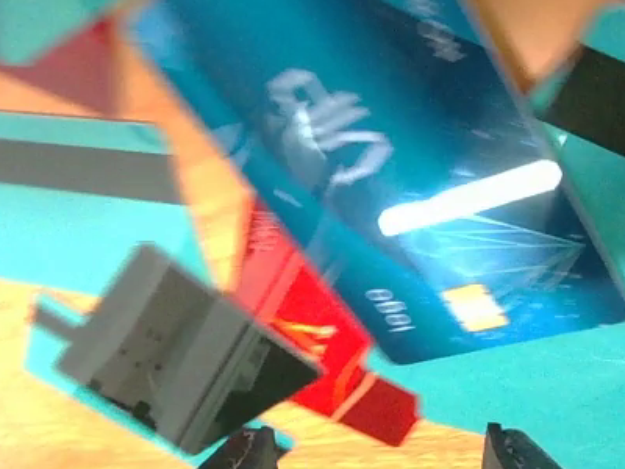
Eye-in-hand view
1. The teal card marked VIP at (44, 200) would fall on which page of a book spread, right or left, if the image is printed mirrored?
Right.
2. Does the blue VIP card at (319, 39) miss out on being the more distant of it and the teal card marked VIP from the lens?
Yes.
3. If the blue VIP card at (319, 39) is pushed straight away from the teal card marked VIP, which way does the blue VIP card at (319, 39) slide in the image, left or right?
Right.
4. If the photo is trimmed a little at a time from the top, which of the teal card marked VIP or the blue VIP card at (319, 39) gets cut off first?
The blue VIP card.
